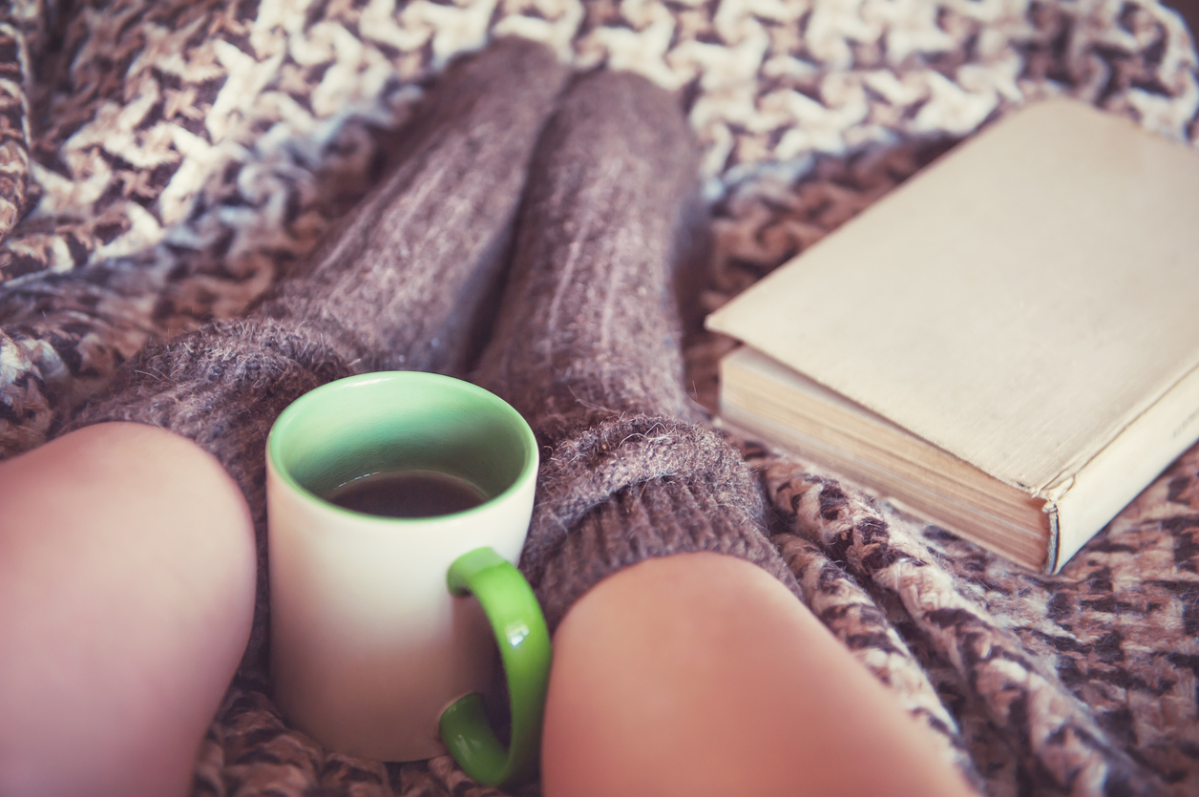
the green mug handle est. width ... 31 millimetres.
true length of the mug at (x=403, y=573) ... 121 millimetres.
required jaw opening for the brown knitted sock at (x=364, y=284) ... 86 millimetres.
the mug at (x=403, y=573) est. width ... 78 millimetres.
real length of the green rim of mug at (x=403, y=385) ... 85 millimetres.
